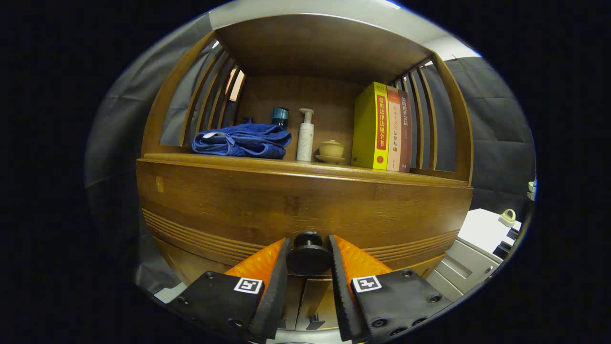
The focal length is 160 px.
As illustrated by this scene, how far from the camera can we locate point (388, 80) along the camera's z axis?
457 millimetres

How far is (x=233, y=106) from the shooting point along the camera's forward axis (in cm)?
49.3

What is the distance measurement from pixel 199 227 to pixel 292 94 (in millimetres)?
605

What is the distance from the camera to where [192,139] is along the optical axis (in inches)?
12.18

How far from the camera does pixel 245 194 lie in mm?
142

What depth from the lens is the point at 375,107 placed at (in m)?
0.36

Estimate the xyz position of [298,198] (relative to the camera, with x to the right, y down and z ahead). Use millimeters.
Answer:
(-11, 21, 144)

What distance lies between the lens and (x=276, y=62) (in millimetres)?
418

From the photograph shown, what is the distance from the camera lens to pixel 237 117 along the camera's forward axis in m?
0.54

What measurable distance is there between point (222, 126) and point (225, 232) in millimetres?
459

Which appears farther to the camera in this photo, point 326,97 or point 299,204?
point 326,97

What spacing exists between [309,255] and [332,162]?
419 millimetres

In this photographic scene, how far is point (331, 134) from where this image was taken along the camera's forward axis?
1.862 feet

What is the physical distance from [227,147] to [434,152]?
458 mm

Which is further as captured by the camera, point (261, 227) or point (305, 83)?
point (305, 83)

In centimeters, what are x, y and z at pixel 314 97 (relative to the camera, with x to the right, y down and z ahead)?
(1.9, -36.7, 54.7)

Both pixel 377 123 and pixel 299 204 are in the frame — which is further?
pixel 377 123

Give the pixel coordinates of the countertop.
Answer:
[305,167]

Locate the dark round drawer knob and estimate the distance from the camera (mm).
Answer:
[308,255], 108 mm
